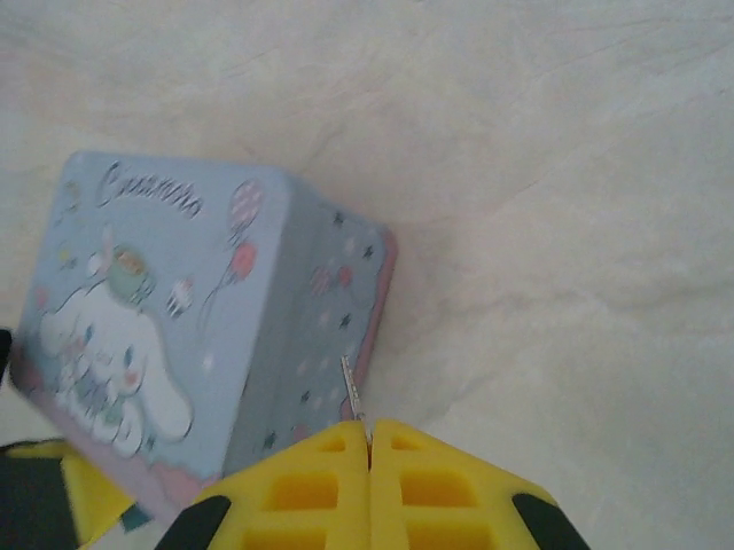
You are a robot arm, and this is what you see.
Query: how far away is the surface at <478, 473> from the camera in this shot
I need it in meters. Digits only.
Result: 0.069
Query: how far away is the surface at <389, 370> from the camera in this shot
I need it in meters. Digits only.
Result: 0.207
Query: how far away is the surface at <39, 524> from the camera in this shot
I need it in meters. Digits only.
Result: 0.180
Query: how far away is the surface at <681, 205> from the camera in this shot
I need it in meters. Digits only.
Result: 0.148
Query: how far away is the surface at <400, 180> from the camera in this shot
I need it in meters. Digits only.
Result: 0.210
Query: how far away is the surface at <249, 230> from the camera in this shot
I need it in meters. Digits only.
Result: 0.148
